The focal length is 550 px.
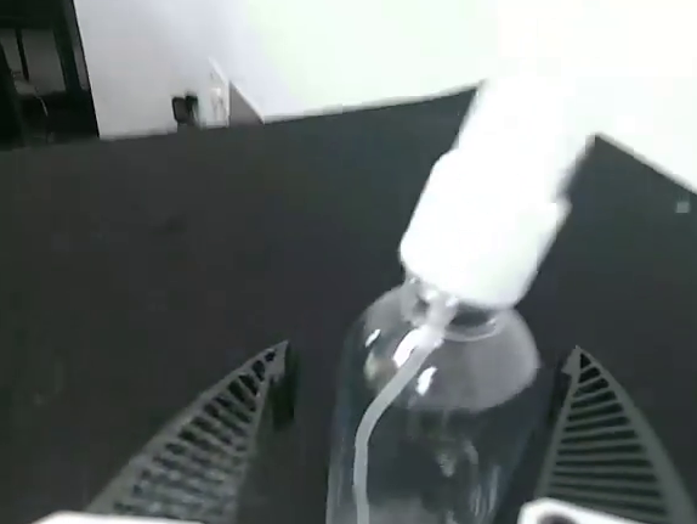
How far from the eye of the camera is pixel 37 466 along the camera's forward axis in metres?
0.192

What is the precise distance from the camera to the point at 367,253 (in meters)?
0.285

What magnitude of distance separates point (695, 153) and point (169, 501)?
42.7 centimetres

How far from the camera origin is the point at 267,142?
1.167ft

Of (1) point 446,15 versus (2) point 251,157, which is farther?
(1) point 446,15

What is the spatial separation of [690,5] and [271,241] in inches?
12.84

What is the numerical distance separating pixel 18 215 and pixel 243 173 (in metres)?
0.119

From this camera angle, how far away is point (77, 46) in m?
1.650

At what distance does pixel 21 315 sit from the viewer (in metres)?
0.242

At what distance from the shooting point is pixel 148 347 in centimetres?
23.2

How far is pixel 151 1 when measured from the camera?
147.2 cm

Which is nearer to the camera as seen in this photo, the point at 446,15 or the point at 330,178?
the point at 330,178

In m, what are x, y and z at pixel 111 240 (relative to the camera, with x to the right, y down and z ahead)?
(-0.119, -0.011, 0.279)

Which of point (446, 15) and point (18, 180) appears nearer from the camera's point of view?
point (18, 180)

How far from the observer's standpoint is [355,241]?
29.1 centimetres

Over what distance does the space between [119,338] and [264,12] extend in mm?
833

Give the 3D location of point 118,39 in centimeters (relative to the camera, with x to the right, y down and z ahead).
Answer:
(-64.5, -62.4, 156.7)

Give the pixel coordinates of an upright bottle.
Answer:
[435,429]
